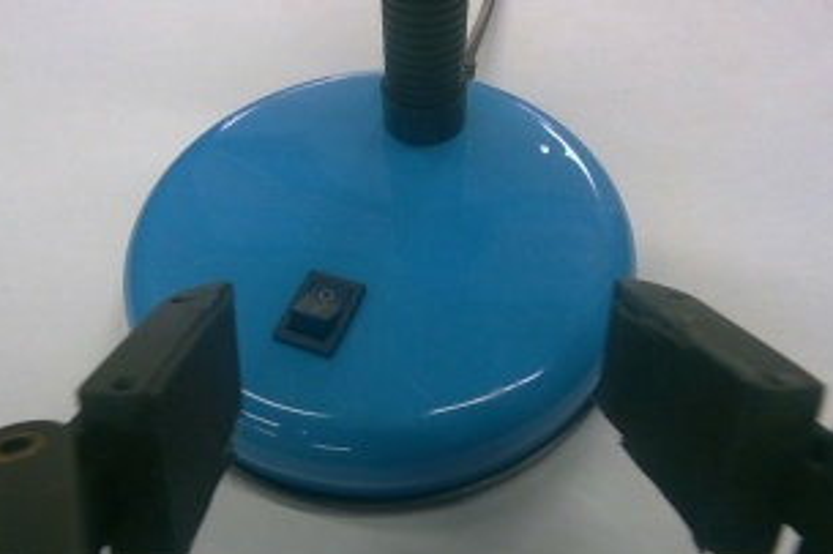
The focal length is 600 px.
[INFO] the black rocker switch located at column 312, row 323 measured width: 0.014 meters
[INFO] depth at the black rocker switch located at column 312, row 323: 0.139 meters
